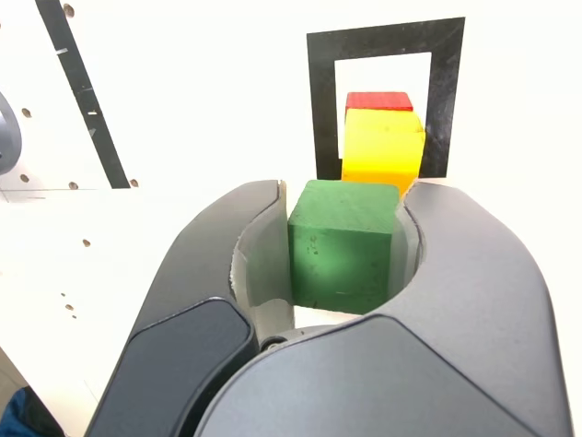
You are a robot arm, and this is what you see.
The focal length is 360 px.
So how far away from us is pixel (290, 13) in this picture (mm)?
228 millimetres
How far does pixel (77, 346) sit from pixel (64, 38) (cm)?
38.8 centimetres
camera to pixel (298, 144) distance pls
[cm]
27.4 centimetres
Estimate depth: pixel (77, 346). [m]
0.472 metres
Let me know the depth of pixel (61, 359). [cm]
49.6 centimetres
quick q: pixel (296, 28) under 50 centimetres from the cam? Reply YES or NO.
YES
